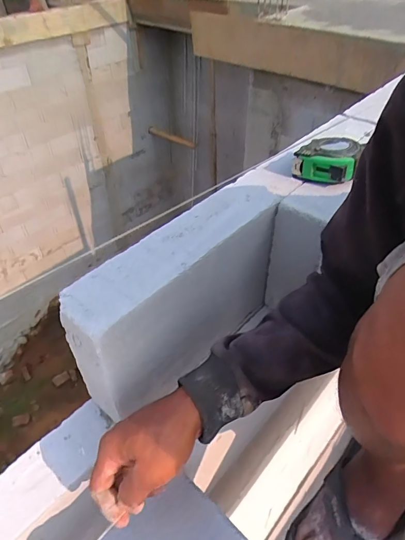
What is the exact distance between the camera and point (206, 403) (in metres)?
0.34

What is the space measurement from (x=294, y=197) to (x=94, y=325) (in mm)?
311

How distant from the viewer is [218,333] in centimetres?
55.2

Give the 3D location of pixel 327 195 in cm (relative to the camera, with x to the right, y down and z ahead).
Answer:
(16.4, -9.8, 50.2)

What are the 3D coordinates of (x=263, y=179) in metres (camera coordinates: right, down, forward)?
(0.086, -0.129, 0.546)

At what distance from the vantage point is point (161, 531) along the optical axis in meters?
0.36

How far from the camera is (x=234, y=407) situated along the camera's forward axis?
35.4 cm

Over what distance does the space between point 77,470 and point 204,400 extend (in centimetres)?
21.8

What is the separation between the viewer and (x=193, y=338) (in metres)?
0.50

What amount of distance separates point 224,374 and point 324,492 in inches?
10.65

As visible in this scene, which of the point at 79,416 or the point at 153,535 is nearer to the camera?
the point at 153,535

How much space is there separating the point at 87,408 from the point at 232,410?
23.8cm

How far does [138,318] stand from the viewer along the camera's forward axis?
0.38 m

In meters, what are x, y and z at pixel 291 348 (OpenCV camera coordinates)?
(0.086, 0.075, 0.368)

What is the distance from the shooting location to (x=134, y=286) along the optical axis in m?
0.39

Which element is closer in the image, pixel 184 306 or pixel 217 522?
pixel 217 522

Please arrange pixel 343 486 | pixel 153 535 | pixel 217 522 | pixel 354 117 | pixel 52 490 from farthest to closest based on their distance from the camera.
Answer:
pixel 354 117 > pixel 343 486 > pixel 52 490 > pixel 153 535 > pixel 217 522

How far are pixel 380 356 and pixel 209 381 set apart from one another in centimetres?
18.9

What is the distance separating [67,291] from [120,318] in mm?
66

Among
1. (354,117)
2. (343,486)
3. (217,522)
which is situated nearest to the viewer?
(217,522)

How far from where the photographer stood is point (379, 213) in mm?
277

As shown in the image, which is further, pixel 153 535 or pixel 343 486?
pixel 343 486

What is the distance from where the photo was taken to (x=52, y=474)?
44.0cm
